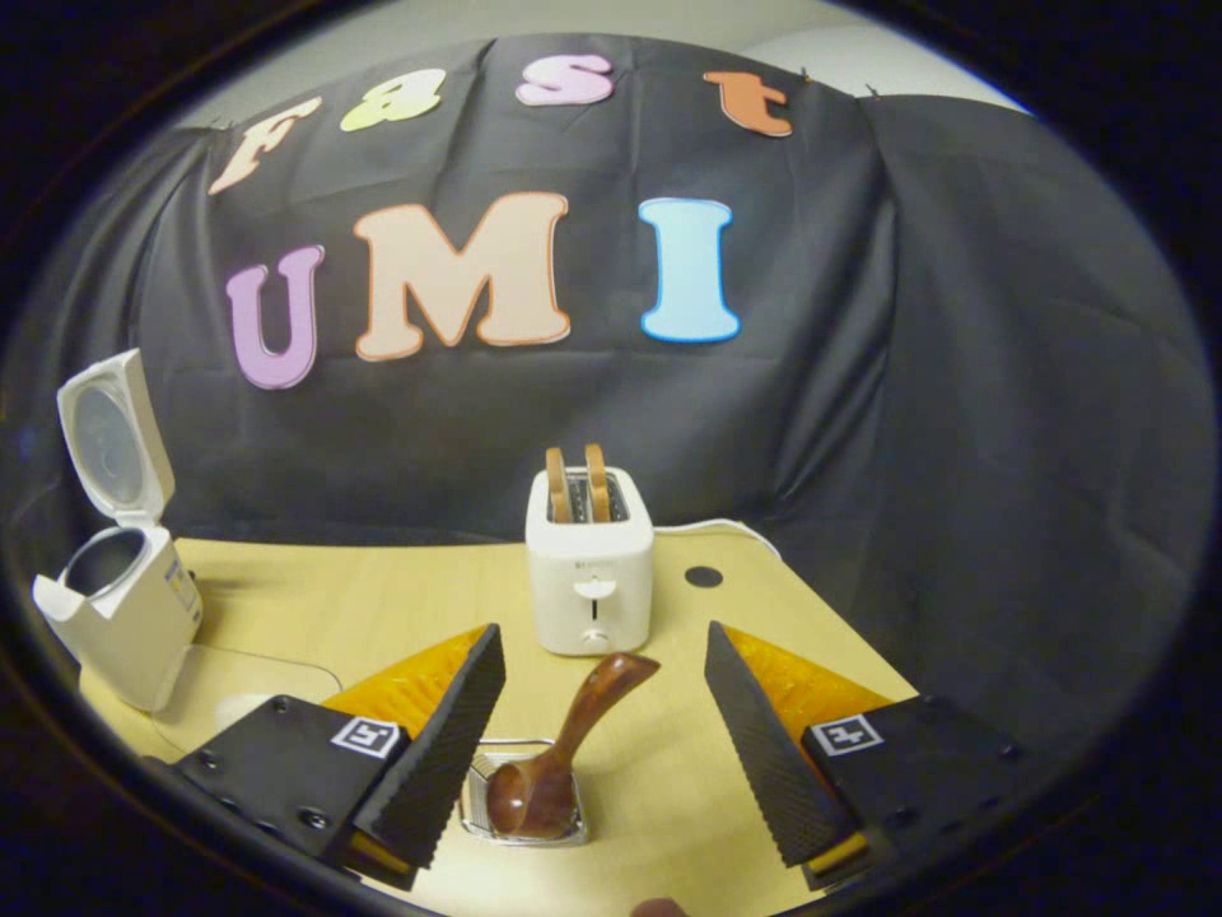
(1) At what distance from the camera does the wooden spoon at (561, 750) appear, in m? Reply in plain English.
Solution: Relative to the camera, the wooden spoon at (561, 750) sits at a depth of 0.188 meters.
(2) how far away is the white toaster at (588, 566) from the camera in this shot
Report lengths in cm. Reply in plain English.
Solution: In this image, the depth of the white toaster at (588, 566) is roughly 35.4 centimeters.
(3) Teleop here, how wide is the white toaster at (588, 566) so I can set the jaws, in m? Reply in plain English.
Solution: From the image, the width of the white toaster at (588, 566) is estimated at 0.114 meters.
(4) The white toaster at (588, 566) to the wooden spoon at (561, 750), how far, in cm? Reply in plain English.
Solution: The vector from the white toaster at (588, 566) to the wooden spoon at (561, 750) has a length of 19.1 centimeters.
